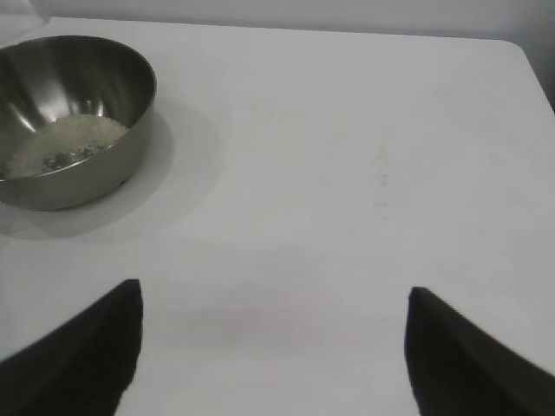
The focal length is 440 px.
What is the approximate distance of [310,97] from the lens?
550 mm

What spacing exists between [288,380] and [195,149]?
0.871 feet

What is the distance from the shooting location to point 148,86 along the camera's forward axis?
0.444 m

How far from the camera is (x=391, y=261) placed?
390mm

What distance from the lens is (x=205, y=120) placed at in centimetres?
51.9

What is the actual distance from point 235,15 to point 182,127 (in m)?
0.287

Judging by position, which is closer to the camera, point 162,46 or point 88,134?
point 88,134

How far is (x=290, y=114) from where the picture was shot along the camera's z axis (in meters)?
0.526

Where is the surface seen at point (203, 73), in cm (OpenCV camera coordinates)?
(-10.1, -16.4, 58.5)

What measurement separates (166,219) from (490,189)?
1.049ft

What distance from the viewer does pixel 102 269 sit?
38.5 cm

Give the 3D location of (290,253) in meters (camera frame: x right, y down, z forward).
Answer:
(0.009, 0.049, 0.396)

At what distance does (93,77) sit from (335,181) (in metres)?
0.289

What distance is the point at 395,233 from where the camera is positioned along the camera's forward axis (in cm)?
41.0

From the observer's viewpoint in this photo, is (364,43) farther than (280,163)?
Yes

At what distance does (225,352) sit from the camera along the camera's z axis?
1.105 feet

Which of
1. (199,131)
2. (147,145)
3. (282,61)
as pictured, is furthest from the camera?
(282,61)

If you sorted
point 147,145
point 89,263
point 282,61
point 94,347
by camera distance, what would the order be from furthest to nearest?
point 282,61 > point 147,145 > point 89,263 > point 94,347

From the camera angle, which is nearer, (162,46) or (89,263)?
(89,263)

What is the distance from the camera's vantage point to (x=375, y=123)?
51.5 cm

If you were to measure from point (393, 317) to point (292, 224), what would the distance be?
4.82 inches

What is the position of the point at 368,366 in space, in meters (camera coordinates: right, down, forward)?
(0.065, 0.124, 0.330)

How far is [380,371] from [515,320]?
11.9 centimetres
